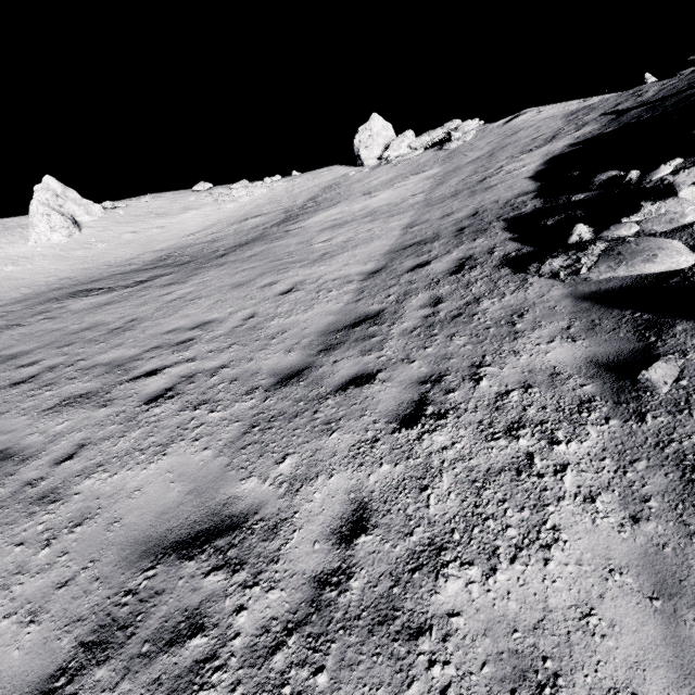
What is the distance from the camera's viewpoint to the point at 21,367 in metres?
7.96

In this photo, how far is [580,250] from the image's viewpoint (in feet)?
18.1

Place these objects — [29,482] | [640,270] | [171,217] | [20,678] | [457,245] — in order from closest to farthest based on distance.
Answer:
[20,678]
[29,482]
[640,270]
[457,245]
[171,217]

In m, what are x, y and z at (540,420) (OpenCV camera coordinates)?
(1.84, 0.70, 3.32)

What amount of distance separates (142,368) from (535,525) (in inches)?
264

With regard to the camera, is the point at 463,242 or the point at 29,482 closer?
the point at 29,482

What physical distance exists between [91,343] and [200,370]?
178 inches

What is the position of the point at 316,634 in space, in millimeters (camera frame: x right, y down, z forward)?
(-205, 1900, 2299)

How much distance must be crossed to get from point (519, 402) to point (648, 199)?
461cm

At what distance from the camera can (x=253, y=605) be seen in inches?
99.8

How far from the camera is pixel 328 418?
13.4ft

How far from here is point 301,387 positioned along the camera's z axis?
4879mm

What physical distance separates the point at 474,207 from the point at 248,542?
1068 centimetres

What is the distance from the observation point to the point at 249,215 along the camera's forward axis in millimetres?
22906

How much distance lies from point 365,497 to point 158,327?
24.7 ft

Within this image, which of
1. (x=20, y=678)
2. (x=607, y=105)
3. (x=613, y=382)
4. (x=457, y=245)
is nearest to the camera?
(x=20, y=678)

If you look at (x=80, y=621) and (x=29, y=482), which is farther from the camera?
(x=29, y=482)

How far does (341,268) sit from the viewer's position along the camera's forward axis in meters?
9.30

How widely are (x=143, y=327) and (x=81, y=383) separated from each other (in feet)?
8.38

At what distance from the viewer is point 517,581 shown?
7.56 feet

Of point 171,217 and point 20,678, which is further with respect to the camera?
point 171,217

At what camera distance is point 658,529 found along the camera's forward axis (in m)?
2.35

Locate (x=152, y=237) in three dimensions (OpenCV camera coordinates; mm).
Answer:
(-12569, -7107, 22406)
